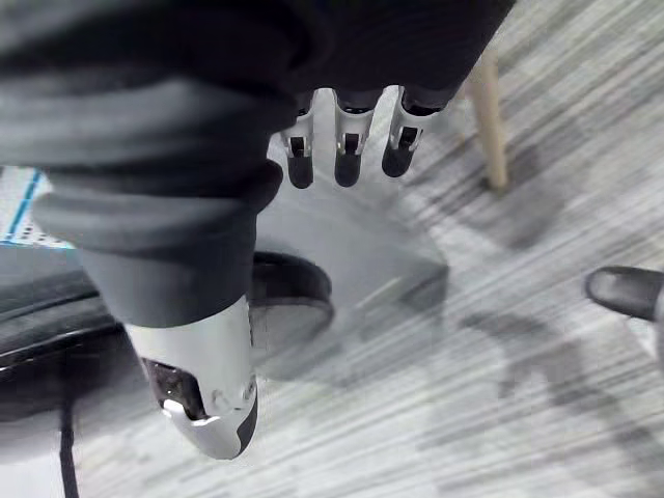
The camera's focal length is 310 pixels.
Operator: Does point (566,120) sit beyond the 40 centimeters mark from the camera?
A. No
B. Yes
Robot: B
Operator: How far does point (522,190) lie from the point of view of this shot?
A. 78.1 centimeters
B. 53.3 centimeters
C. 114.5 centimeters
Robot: B
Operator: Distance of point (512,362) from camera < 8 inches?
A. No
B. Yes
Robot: A
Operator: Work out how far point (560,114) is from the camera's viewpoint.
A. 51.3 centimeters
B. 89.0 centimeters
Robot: A
